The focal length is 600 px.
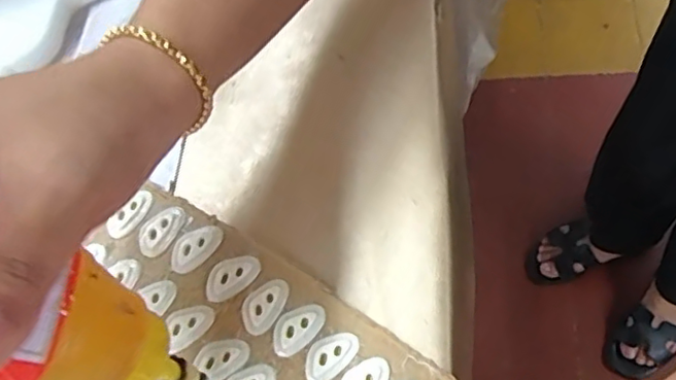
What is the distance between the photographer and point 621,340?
0.89 metres

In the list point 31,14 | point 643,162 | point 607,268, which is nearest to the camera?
point 31,14

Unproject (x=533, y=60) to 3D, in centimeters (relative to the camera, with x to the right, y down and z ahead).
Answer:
(40.0, -26.4, 119.2)

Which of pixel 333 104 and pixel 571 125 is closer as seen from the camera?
pixel 333 104

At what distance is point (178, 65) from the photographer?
0.777 feet

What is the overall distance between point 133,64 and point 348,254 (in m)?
0.12

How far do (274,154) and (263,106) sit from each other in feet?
0.09

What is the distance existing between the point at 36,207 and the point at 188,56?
8.2cm

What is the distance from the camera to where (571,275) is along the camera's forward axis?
3.121 feet

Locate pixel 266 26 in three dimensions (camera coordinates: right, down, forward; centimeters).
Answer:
(-2.9, -7.1, 28.1)

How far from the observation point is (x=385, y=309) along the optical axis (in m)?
0.27

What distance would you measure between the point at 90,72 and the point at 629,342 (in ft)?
2.94

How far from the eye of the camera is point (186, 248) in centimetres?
30.1

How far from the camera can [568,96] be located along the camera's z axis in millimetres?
1128

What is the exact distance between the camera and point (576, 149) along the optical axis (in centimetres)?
105.6

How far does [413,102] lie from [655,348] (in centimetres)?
76.7

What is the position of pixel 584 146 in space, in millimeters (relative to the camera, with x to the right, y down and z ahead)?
(454, -80, 1051)

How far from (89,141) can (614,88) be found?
3.586 feet

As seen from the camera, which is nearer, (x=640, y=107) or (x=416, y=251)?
(x=416, y=251)

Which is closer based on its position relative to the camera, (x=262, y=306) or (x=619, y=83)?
(x=262, y=306)

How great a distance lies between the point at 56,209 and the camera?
187mm

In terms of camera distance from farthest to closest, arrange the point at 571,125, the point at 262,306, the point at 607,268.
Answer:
the point at 571,125 → the point at 607,268 → the point at 262,306

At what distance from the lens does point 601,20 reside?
1.19 m
